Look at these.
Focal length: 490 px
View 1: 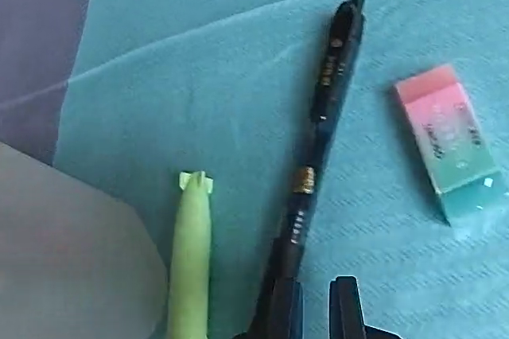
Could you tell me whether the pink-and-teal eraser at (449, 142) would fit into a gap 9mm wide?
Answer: no
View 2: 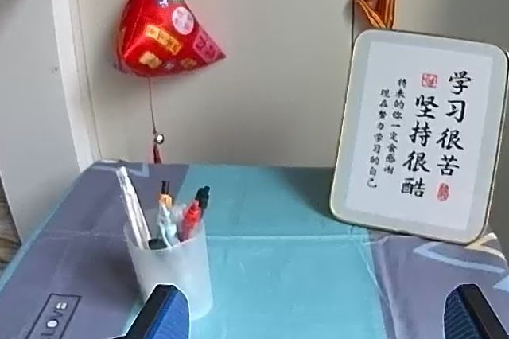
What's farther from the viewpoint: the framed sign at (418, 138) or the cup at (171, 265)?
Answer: framed sign
